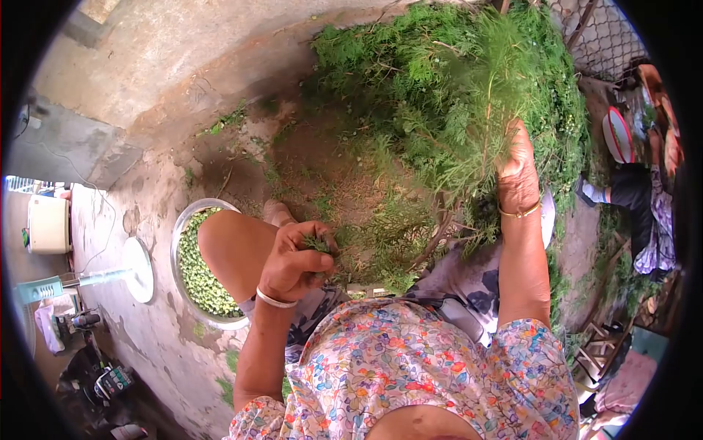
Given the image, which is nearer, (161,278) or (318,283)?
(318,283)

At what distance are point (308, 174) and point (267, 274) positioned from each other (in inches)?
21.53

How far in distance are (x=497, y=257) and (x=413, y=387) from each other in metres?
0.22

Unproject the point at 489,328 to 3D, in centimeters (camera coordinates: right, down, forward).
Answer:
(24.1, 18.4, 29.2)

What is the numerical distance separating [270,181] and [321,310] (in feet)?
1.81

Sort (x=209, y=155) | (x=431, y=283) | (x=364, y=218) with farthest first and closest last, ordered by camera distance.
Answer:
(x=209, y=155)
(x=364, y=218)
(x=431, y=283)

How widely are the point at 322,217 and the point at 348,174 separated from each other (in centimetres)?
16.6

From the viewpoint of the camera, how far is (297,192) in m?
0.76

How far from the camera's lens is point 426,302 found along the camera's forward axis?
346 millimetres

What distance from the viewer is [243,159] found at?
2.617ft

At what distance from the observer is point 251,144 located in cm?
78.8

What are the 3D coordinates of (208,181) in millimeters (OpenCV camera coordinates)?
(-584, -159, 813)

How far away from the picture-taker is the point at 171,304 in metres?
0.82

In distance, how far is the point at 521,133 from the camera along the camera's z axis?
0.624 feet

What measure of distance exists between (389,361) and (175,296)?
109.0 centimetres

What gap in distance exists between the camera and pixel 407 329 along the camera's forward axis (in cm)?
27.3

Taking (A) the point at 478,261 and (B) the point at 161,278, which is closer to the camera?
(A) the point at 478,261

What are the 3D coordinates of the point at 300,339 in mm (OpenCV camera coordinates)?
(-83, 215, 354)

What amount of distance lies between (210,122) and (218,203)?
0.44m

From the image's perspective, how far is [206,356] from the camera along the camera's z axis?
31.17 inches

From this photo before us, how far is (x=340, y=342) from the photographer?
264 mm

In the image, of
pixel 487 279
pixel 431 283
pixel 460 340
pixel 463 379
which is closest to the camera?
pixel 463 379

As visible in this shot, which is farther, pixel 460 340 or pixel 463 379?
pixel 460 340
